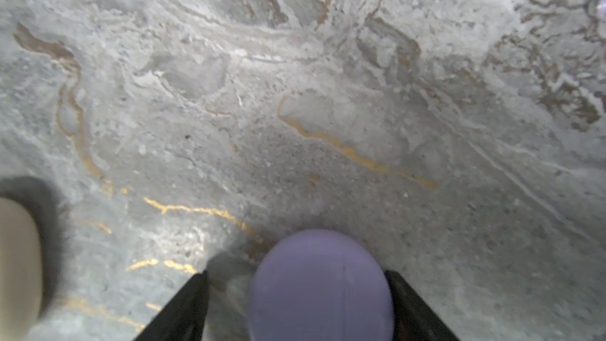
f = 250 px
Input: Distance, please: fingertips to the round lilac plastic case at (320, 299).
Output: About 21 mm from the round lilac plastic case at (320, 299).
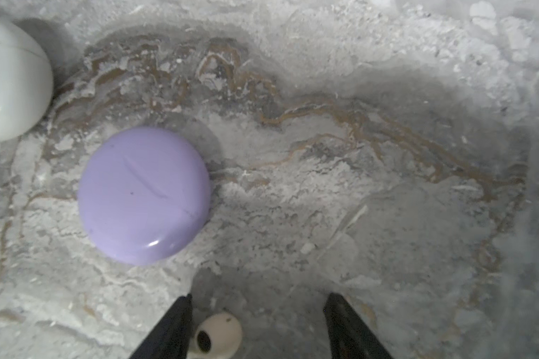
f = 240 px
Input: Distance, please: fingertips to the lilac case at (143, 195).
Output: About 60 mm from the lilac case at (143, 195).
